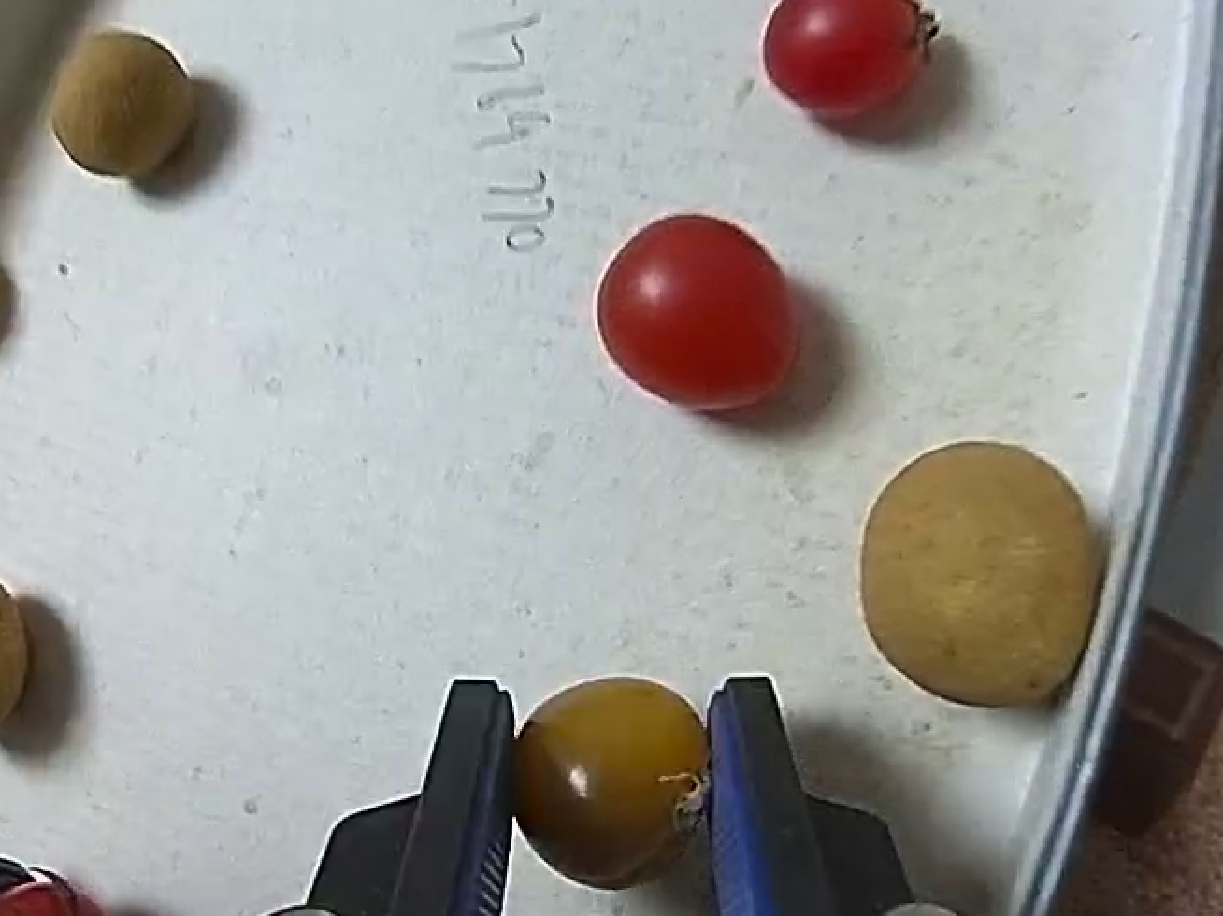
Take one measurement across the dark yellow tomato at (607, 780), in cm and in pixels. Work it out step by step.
True span: about 2.3 cm
Endpoints: (595, 887), (619, 677)
Apparent span = sqrt((619 - 595)^2 + (887 - 677)^2) = 211 px
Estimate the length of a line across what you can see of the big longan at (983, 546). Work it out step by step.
True span: about 2.7 cm
Endpoints: (954, 701), (1004, 442)
Apparent span = sqrt((1004 - 954)^2 + (701 - 442)^2) = 264 px
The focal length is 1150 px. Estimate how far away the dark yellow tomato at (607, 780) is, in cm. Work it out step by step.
Depth = focal length * true span / apparent span = 1150 * 2.3 / 211 = 12.5 cm
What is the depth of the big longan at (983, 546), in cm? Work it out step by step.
Depth = focal length * true span / apparent span = 1150 * 2.7 / 264 = 11.8 cm
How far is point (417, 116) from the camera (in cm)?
16.9
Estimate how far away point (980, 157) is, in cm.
14.3
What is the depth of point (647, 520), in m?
0.144
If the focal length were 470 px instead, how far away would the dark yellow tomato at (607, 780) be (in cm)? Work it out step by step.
Depth = focal length * true span / apparent span = 470 * 2.3 / 211 = 5.1 cm
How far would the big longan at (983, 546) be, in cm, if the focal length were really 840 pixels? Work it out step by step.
Depth = focal length * true span / apparent span = 840 * 2.7 / 264 = 8.6 cm
